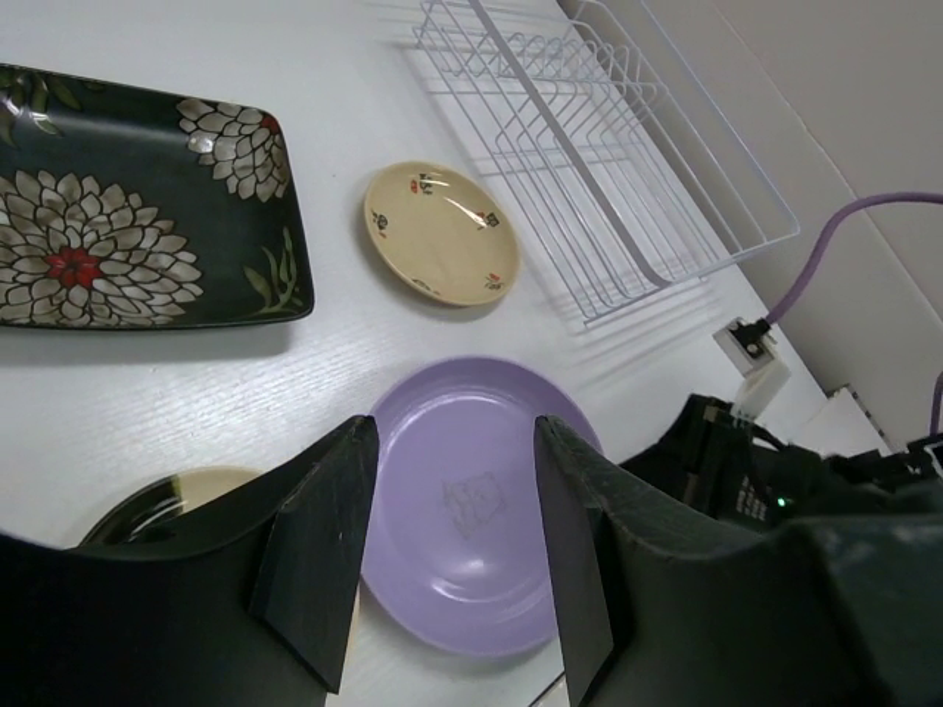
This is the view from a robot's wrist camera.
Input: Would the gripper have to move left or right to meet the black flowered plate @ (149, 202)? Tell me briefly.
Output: Left for the black flowered plate @ (149, 202).
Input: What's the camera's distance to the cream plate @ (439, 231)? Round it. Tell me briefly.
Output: Estimated at 52 centimeters.
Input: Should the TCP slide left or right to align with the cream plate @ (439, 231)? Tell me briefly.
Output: Hmm, left.
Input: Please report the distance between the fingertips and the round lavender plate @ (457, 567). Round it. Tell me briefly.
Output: Around 27 centimeters to the round lavender plate @ (457, 567).
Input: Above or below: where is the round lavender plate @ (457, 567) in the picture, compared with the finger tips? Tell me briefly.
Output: The round lavender plate @ (457, 567) appears below the finger tips in the picture.
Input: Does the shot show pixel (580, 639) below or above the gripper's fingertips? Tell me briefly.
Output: Pixel (580, 639) appears below the gripper's fingertips in the shot.
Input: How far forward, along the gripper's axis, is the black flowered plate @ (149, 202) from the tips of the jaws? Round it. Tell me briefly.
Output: 25 centimeters more.
